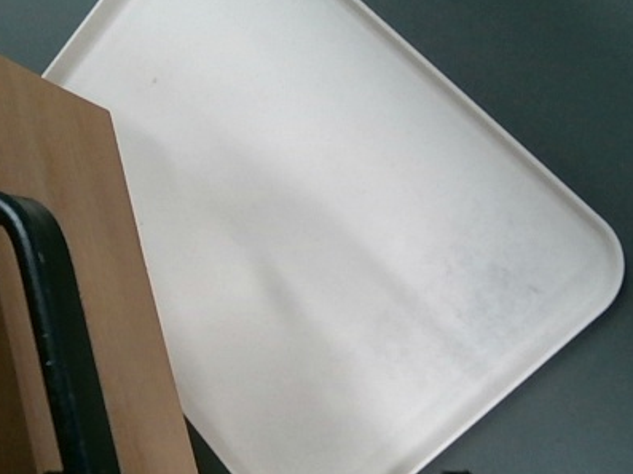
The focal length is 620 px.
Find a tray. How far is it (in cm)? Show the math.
Location: (332, 256)
Endpoints: (85, 19), (481, 416)
Size in the image = sqrt((481 - 85)^2 + (416 - 19)^2) = 561 px
Physical size: about 38.6 cm
Distance = focal length * physical size / size in the image = 620 * 38.6 / 561 = 42.7 cm
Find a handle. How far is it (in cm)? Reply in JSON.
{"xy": [69, 367], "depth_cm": 13.9}
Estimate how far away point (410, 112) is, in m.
0.38
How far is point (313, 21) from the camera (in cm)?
39.9
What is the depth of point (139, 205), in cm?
44.0
